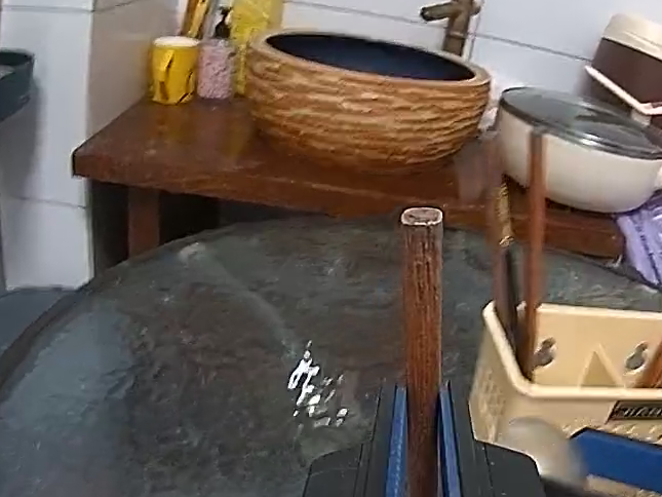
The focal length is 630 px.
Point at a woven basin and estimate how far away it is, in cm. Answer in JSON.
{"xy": [344, 100], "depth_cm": 79.7}
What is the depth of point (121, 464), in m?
0.347
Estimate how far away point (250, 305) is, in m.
0.542
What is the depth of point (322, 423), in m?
0.429
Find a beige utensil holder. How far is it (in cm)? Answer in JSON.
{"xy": [600, 350], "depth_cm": 33.0}
